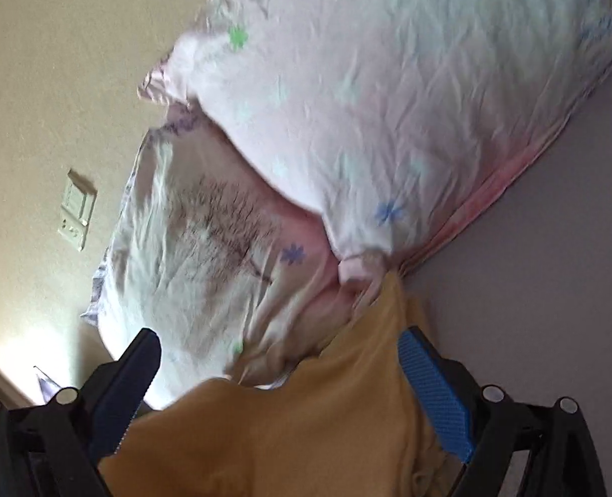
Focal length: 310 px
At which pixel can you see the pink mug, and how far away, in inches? I can't spot any pink mug.
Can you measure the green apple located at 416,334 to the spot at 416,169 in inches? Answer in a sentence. This image doesn't seem to have a green apple in it.
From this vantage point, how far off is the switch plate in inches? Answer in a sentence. The switch plate is at a depth of 18.2 inches.
